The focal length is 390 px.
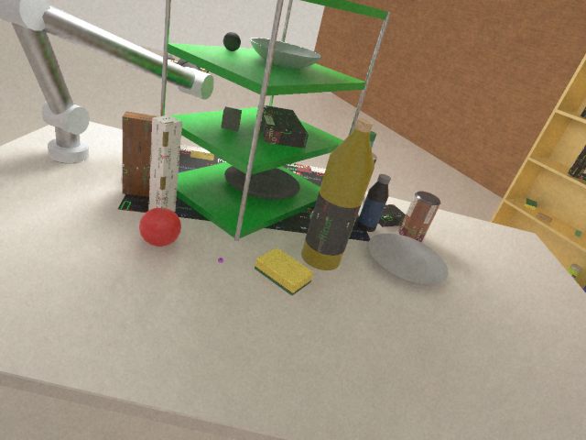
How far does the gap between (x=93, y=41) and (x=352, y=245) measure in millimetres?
725

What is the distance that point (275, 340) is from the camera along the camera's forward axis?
62.3 cm

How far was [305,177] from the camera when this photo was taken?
119.4cm

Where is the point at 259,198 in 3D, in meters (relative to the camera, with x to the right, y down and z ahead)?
(-0.085, -0.054, 0.977)

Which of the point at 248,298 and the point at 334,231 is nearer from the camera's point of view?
the point at 248,298

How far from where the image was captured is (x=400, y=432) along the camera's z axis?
536 mm

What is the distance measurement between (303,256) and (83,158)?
60.7 centimetres

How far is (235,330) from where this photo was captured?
24.51 inches

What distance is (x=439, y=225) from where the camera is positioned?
1117 millimetres

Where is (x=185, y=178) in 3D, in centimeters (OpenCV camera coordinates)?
(-27.3, -10.6, 97.9)

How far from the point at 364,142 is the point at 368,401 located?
42.6 centimetres

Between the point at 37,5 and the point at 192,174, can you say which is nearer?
the point at 37,5

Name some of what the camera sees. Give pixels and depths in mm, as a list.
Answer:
- plate (265,183): 1045 mm
- can (419,215): 954 mm
- box (164,161): 774 mm

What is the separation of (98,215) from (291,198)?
0.457 meters

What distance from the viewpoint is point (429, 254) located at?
0.944 metres

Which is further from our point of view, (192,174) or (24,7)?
(192,174)

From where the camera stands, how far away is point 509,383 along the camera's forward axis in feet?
2.159

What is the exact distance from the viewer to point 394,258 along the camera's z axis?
0.904m
